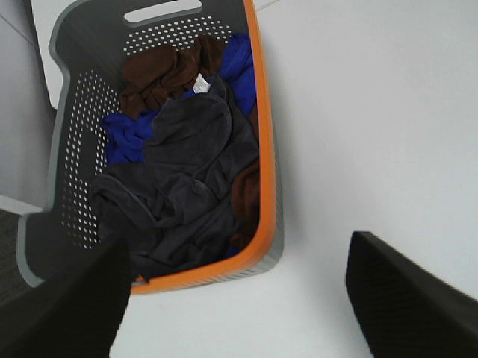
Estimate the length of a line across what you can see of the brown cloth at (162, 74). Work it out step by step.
Physical size ~ 17.8 cm
Endpoints: (121, 93), (224, 48)
Size in pixels = sqrt((224 - 121)**2 + (93 - 48)**2) = 112 px
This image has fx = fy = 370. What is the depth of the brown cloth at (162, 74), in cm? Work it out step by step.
Depth = focal length * physical size / size in pixels = 370 * 17.8 / 112 = 58.8 cm
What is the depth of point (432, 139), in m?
0.50
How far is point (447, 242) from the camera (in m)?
0.45
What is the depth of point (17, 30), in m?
0.69
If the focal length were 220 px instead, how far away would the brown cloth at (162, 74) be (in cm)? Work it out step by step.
Depth = focal length * physical size / size in pixels = 220 * 17.8 / 112 = 35.0 cm
